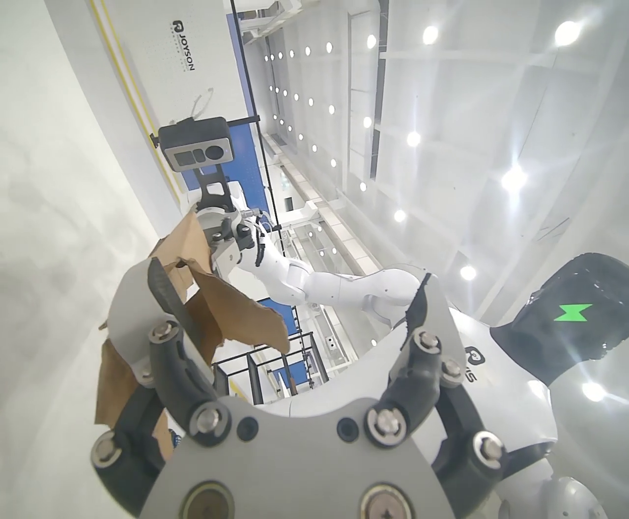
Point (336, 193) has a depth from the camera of 698.3 centimeters.
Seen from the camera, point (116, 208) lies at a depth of 41.6 centimeters.
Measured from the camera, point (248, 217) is 34.4 centimeters away.
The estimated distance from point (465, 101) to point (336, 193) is 393.2 centimeters.
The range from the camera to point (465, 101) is 331.7 centimeters.
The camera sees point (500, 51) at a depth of 270.4 centimeters.
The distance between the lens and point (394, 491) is 4.8 centimeters.
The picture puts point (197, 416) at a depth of 5.9 centimeters.
